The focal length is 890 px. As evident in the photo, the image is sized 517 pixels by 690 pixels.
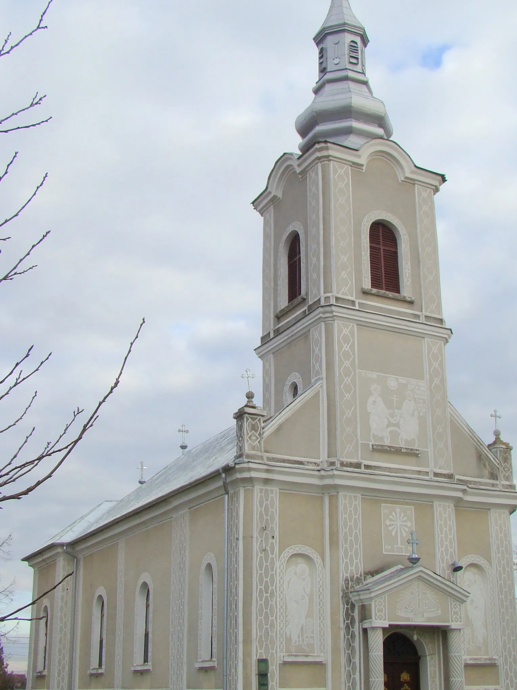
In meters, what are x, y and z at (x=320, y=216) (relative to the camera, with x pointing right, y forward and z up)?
(1.69, 23.97, 3.47)

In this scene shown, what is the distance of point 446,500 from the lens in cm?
2260

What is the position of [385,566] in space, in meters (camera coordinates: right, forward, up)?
(3.02, 20.95, -5.27)

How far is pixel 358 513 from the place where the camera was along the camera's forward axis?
2109cm

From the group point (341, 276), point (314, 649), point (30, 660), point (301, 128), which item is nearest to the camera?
point (314, 649)

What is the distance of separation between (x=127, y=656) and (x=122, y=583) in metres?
2.28

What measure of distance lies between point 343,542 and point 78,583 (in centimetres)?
1395

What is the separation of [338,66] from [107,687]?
20.6 m

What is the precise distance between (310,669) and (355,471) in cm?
467

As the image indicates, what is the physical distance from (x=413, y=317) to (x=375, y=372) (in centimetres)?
221

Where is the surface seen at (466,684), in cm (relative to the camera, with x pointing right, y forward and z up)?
(504, 2130, -823)

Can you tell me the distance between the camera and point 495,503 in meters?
23.8

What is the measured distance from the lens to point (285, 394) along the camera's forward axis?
79.5ft

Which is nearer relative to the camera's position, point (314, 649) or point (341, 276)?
point (314, 649)

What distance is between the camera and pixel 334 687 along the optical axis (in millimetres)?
19467

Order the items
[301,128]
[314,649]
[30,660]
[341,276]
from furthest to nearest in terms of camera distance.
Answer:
1. [30,660]
2. [301,128]
3. [341,276]
4. [314,649]

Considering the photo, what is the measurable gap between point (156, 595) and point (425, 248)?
1235cm

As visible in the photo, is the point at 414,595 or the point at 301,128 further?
the point at 301,128

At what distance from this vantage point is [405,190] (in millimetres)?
25527

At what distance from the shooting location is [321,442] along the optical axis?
21636 millimetres

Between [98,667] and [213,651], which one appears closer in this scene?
[213,651]

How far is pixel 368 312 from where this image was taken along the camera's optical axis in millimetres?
23259

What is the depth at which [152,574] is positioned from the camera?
82.2ft
